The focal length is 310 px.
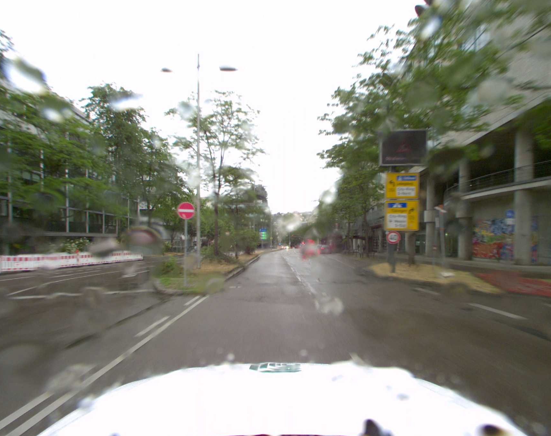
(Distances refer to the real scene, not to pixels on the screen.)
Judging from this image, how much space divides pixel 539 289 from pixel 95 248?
34655mm

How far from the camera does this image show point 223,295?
10.2 meters

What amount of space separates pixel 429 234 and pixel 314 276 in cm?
2209

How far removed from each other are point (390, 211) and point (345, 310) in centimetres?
870

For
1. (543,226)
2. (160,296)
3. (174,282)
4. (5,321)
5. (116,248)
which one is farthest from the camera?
(116,248)

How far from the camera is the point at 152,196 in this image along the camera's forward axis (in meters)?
46.5

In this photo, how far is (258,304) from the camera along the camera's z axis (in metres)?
8.36

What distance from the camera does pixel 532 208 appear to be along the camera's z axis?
18929 millimetres

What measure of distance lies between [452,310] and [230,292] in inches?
263

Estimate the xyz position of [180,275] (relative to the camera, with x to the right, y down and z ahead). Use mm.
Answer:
(-4499, 2716, 14486)

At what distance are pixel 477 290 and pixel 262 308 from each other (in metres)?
7.23

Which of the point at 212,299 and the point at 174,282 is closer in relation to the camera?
the point at 212,299

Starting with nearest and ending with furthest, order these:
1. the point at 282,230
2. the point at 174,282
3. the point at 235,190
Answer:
the point at 174,282, the point at 235,190, the point at 282,230

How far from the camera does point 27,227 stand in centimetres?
3047

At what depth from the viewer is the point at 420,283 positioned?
38.5 feet

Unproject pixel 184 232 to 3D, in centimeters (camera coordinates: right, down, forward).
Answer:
(-2019, 323, 6798)

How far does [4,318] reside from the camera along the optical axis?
6.92m

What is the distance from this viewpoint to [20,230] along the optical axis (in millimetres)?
29442

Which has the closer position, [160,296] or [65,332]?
[65,332]

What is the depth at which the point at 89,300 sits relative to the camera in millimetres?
9229

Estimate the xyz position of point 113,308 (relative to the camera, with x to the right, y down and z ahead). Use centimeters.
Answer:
(-428, 236, 793)

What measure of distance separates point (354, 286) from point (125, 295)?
8.02 m

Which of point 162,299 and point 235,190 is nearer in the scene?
point 162,299
